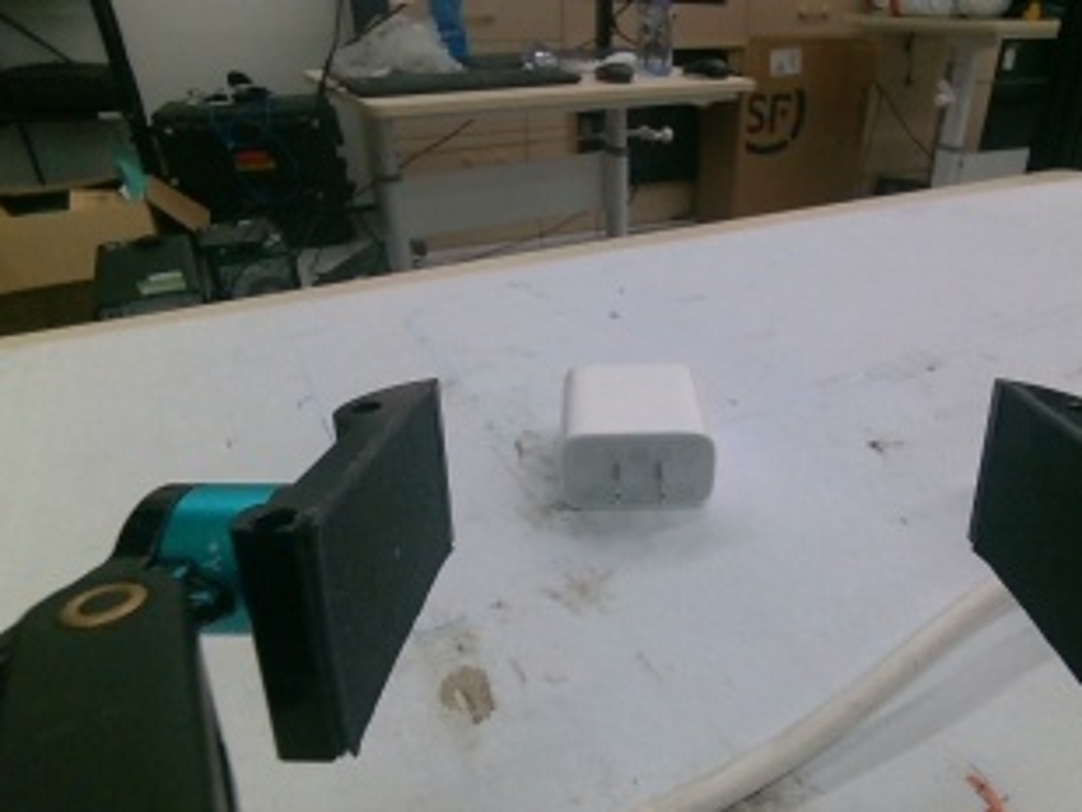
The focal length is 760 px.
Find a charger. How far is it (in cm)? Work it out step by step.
Position in the image: (635, 442)
Opposite edges: (565, 435), (709, 435)
Size in pixels = 709 - 565 = 144 px
Physical size ≈ 4.3 cm
Depth = focal length · physical size / size in pixels = 760 · 4.3 / 144 = 22.7 cm
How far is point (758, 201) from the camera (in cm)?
266.8
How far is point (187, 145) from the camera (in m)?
2.302
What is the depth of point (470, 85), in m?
1.407
